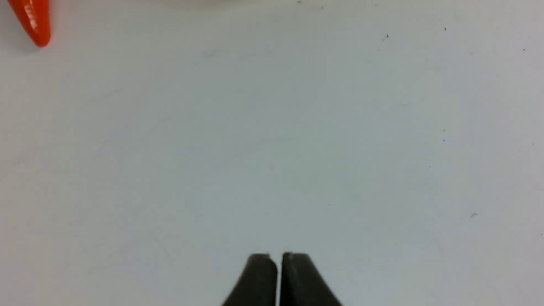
Q1. Please tell me the depth of the spot at (x=46, y=123) as seen from the camera.
1: 8.5 centimetres 2: 60.7 centimetres 3: 31.6 centimetres 4: 16.4 centimetres
A1. 3: 31.6 centimetres

Q2. Please tell me the depth of the spot at (x=140, y=292) as seen from the camera.
1: 32.0 centimetres 2: 54.2 centimetres
A2. 1: 32.0 centimetres

Q3. Please tell me the depth of the spot at (x=369, y=231) as seen from the camera.
1: 19.6 centimetres 2: 11.8 centimetres 3: 32.4 centimetres
A3. 3: 32.4 centimetres

Q4. Please tell me the depth of the spot at (x=248, y=188) as seen from the camera.
1: 85.7 centimetres 2: 32.0 centimetres 3: 19.6 centimetres 4: 52.4 centimetres
A4. 2: 32.0 centimetres

Q5. Please tell me the depth of the spot at (x=405, y=1) as seen from the camera.
1: 59.3 centimetres 2: 31.9 centimetres 3: 17.2 centimetres 4: 9.3 centimetres
A5. 2: 31.9 centimetres

Q6. Please tell me the depth of the spot at (x=198, y=14) as seen from the camera.
1: 31.6 centimetres 2: 87.2 centimetres 3: 19.0 centimetres 4: 52.5 centimetres
A6. 1: 31.6 centimetres

Q7. Estimate the true distance between the spot at (x=465, y=106) and the spot at (x=369, y=231).
1: 10.1 centimetres 2: 25.6 centimetres 3: 16.1 centimetres
A7. 1: 10.1 centimetres

